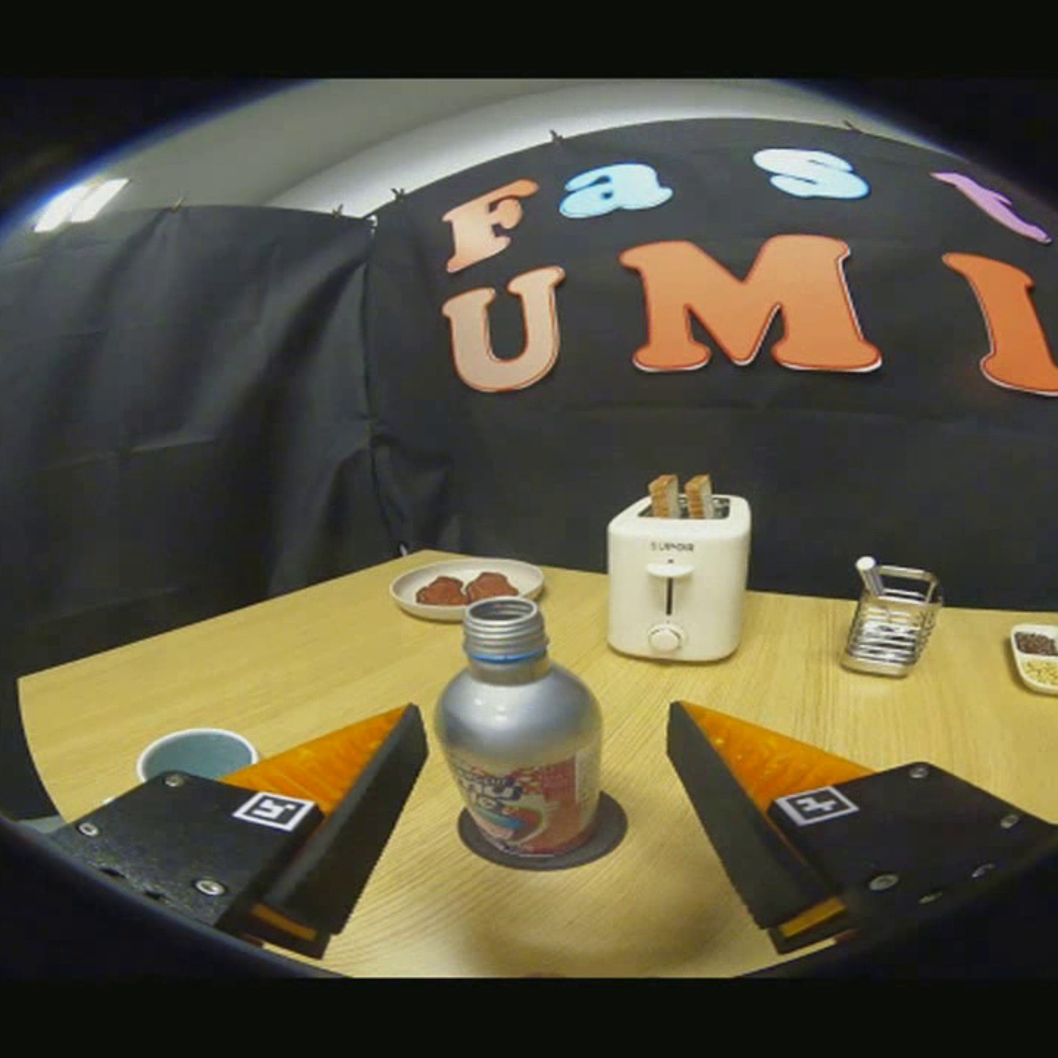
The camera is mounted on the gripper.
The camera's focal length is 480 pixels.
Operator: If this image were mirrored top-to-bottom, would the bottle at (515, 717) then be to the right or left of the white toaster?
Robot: left
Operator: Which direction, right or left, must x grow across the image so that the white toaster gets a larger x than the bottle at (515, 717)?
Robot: right
